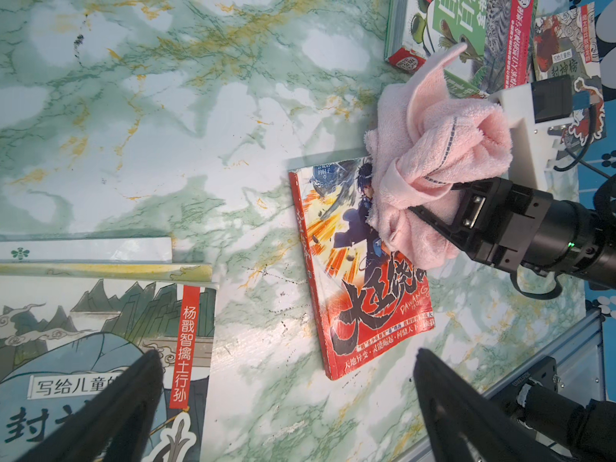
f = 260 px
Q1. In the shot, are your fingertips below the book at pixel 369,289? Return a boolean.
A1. true

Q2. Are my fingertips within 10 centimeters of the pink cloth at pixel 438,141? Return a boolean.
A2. false

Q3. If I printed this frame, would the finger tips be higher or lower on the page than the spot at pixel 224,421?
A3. higher

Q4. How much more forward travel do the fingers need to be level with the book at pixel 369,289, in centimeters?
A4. 15.3

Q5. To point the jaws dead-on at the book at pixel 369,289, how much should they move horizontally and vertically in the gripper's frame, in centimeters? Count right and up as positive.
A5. [9.3, -10.3]

